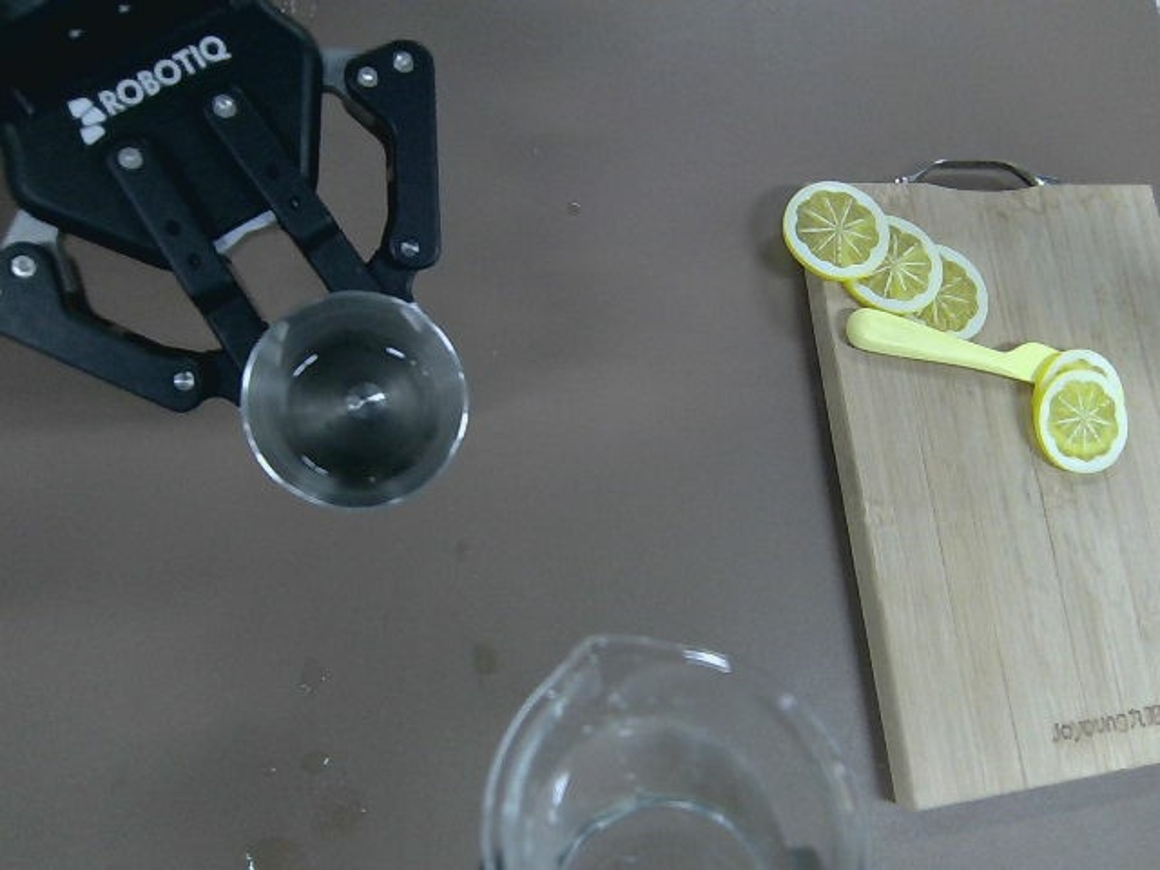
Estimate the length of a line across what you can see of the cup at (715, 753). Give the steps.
True size ~ 16.7 cm
Opposite edges: (497, 753), (836, 753)
Size in the image = 836 - 497 = 339 px
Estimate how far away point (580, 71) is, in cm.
46.7
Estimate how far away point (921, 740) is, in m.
0.408
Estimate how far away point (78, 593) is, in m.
0.357
